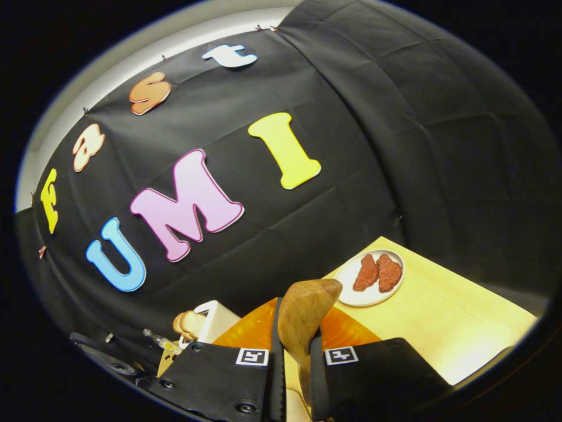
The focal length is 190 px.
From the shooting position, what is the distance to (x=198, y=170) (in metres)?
0.60

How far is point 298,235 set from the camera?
0.68m

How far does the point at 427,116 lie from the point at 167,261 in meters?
1.16

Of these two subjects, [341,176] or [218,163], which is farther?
[341,176]

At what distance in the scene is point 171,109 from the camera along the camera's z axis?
546 millimetres

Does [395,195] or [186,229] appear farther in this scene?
[395,195]

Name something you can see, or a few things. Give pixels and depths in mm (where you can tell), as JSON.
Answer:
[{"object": "holder", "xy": [211, 319], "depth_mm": 406}, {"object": "yellow table", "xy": [445, 317]}, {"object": "spoon", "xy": [304, 313], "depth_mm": 85}]

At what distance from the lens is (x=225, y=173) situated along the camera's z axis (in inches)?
24.37

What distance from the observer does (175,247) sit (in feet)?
1.95

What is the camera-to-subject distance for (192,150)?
586 mm

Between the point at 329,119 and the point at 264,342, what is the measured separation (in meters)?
0.82

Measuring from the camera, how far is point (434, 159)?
0.53 meters

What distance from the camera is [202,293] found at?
0.62 metres

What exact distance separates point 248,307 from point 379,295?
520mm

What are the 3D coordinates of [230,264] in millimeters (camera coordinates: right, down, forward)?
(-184, 216, 640)

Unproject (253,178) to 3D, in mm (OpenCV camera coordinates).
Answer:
(-97, -128, 640)

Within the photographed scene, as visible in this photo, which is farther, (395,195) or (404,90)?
(395,195)

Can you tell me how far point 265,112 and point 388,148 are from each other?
1.738 ft
